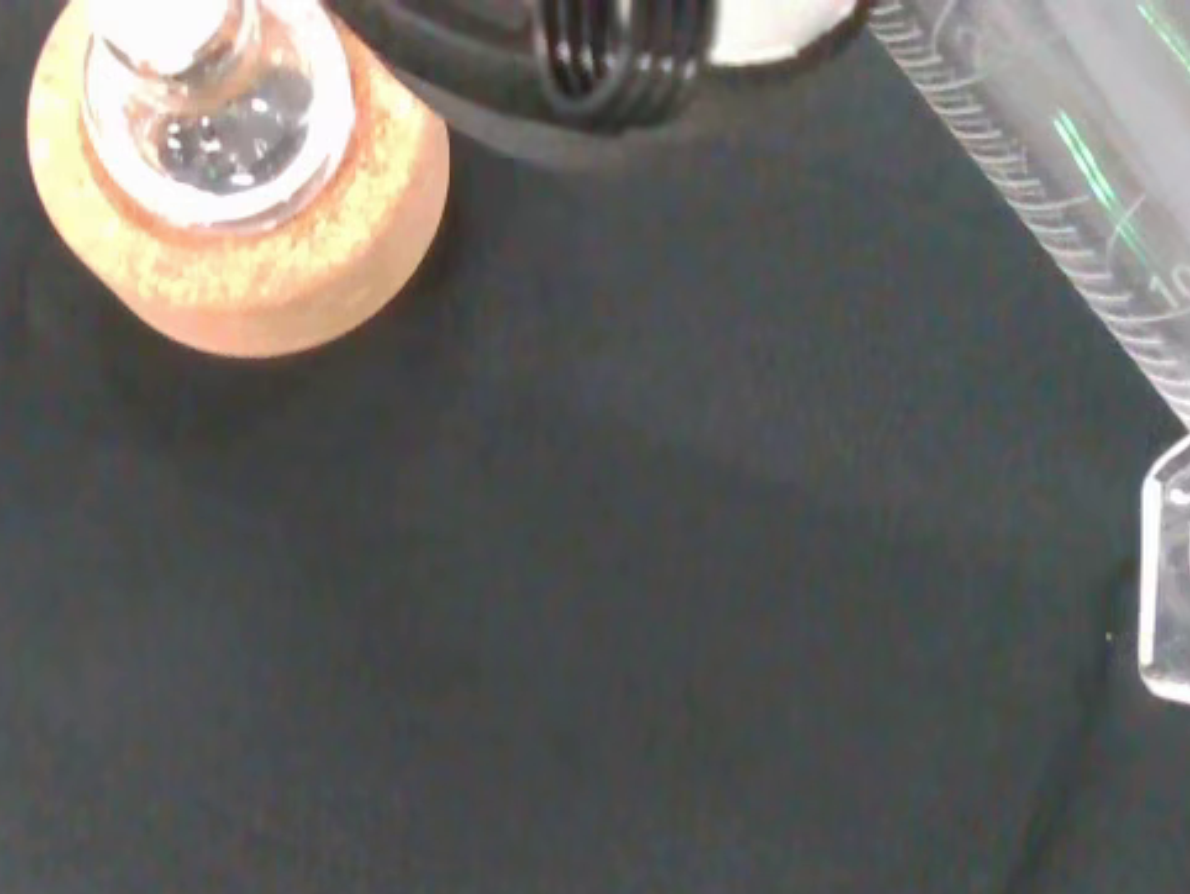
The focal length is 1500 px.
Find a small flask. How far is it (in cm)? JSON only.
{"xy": [240, 171], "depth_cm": 27.7}
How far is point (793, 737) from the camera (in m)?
0.29
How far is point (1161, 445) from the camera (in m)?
0.29
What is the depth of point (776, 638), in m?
0.29
